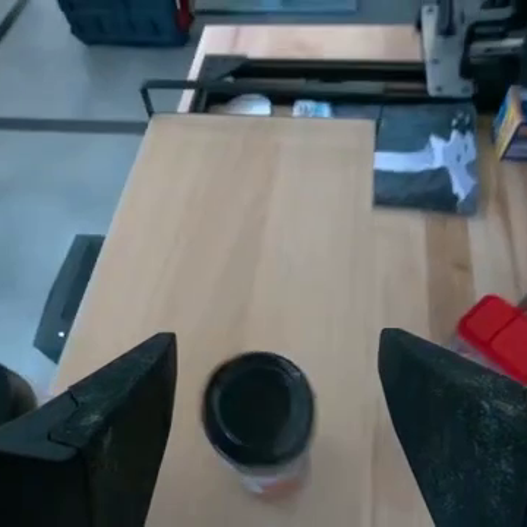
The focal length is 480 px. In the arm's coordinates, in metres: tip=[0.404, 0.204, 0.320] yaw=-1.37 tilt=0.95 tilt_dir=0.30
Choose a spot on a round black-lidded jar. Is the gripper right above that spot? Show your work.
Round black-lidded jar: pixel (256, 412)
Where the gripper would land: (291, 438)
Error right in the picture ≈ -0.013 m
Error up in the picture ≈ 0.009 m
Picture right, in the arm's axes = (cos(yaw), sin(yaw)) = (cos(-1.37), sin(-1.37)) = (0.199, -0.980)
Picture up, in the arm's axes = (-sin(yaw), cos(yaw)) = (0.980, 0.199)
Move = error right · picture right + error up · picture up = -0.013 · (0.199, -0.980) + 0.009 · (0.980, 0.199) = (0.006, 0.015) m
New position = tip + move = (0.404, 0.204) + (0.006, 0.015) = (0.410, 0.219) m
Length of the move = √(0.006² + 0.015²) = 0.016 m
Lined up (within 0.02 m)? 0.016 < 0.02, so yes
